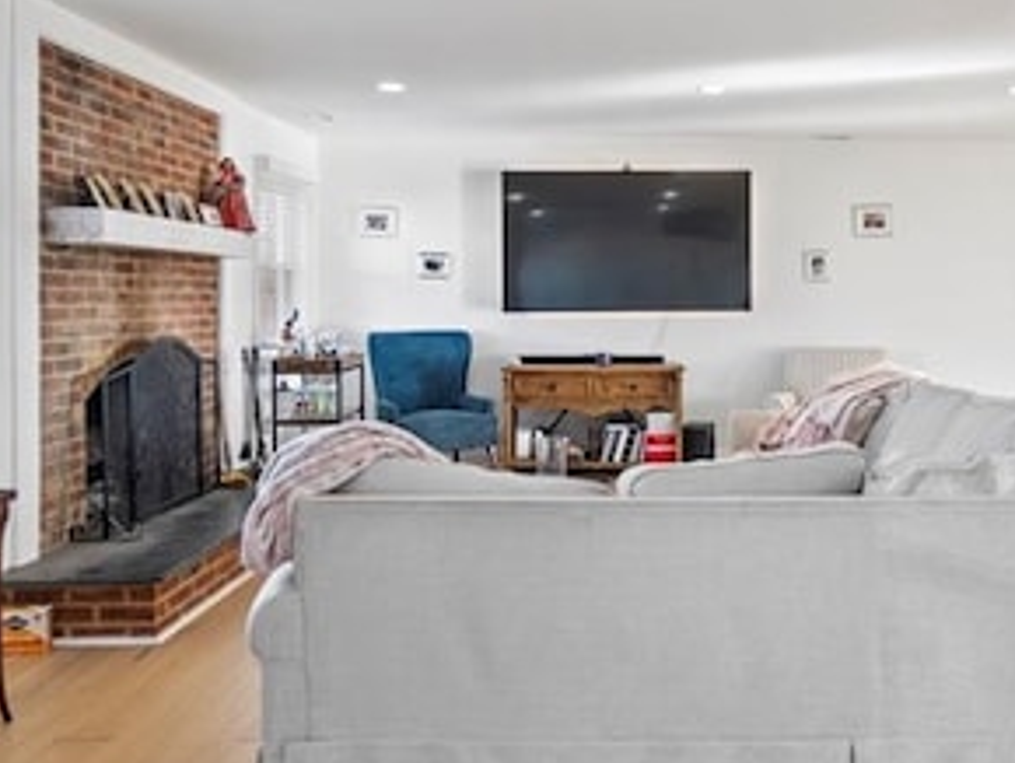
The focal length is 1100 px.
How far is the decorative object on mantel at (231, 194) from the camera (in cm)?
536.3
